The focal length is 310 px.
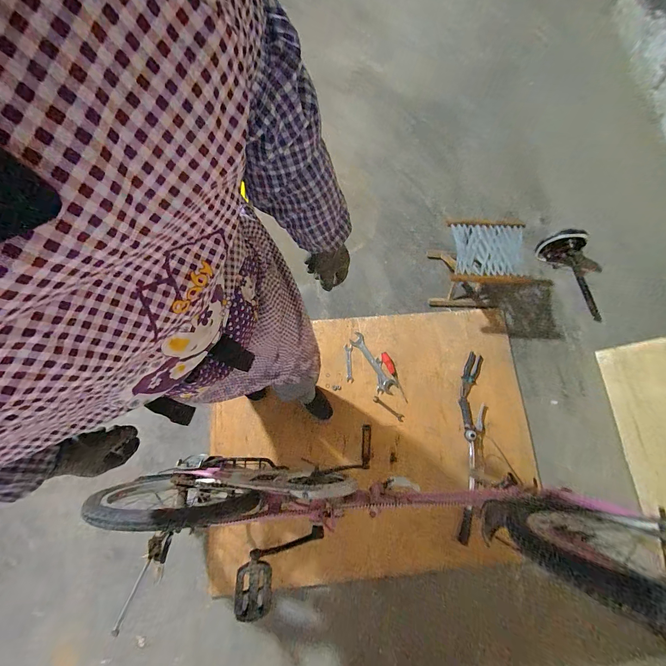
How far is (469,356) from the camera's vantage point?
1.291 m

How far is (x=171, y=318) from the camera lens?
8.05 inches

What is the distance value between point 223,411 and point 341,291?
68.5 cm

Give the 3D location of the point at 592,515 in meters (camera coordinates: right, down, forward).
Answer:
(0.495, 0.347, 0.589)

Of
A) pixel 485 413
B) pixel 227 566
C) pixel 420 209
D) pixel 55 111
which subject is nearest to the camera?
pixel 55 111

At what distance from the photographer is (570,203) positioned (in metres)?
1.531

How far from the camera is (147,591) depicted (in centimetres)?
108.6

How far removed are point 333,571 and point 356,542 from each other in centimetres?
12.4

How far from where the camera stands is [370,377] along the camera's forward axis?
125.5 cm

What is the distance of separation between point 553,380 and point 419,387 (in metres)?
0.589

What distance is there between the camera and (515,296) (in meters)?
1.348

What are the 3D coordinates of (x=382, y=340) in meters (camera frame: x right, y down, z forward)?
(0.209, 0.031, 1.294)

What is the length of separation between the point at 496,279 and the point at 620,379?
28.19 inches

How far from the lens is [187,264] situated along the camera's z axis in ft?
0.667

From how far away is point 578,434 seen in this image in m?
1.236

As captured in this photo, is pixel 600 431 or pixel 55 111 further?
pixel 600 431

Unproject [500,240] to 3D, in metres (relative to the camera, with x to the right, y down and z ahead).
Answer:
(0.621, -0.342, 1.147)

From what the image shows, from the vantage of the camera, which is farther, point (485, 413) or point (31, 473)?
point (485, 413)

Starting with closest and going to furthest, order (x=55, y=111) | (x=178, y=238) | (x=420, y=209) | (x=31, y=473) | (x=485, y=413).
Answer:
(x=55, y=111), (x=178, y=238), (x=31, y=473), (x=485, y=413), (x=420, y=209)

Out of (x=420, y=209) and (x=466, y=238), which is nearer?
(x=466, y=238)

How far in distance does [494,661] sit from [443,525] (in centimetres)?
43.1

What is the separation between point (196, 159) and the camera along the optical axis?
14.6 centimetres

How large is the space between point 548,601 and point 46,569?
1.730m
